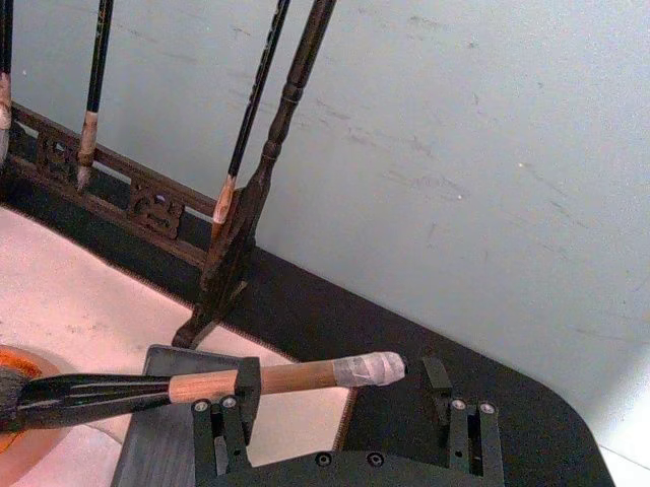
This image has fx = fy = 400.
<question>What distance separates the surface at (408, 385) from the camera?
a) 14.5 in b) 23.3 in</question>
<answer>a) 14.5 in</answer>
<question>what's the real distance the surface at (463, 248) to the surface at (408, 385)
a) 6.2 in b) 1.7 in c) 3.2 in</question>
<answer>a) 6.2 in</answer>
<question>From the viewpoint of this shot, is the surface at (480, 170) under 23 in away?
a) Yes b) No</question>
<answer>a) Yes</answer>
